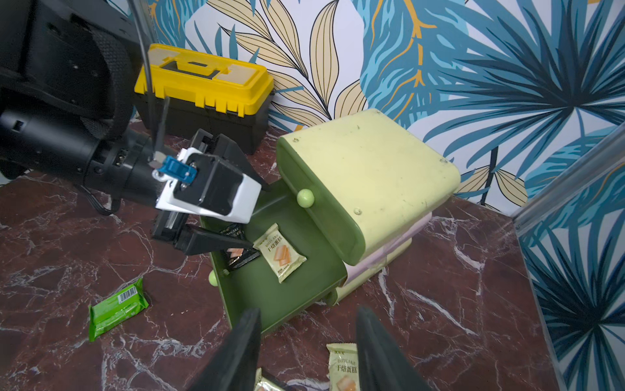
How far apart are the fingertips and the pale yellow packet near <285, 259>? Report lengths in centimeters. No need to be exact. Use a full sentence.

Measured at the fingertips, my distance to the pale yellow packet near <285, 259> is 26 centimeters.

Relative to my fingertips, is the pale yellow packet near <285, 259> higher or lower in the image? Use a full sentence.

The pale yellow packet near <285, 259> is higher in the image.

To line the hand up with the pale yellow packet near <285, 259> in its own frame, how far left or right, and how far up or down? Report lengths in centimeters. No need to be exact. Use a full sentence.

In the gripper's own frame, pointing the fingers straight at the pale yellow packet near <285, 259> calls for a shift of 4 centimeters to the left and 16 centimeters down.

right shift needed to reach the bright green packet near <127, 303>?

No.

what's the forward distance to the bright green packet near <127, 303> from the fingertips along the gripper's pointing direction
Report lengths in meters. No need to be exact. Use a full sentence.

Projected onto the approach axis, the distance from the fingertips to the bright green packet near <127, 303> comes to 0.17 meters.

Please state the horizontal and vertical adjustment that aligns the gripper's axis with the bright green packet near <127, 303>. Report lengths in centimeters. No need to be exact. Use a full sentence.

The alignment correction needed for the bright green packet near <127, 303> in the gripper's frame is 29 centimeters to the left and 21 centimeters down.

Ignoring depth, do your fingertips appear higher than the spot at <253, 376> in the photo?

Yes.

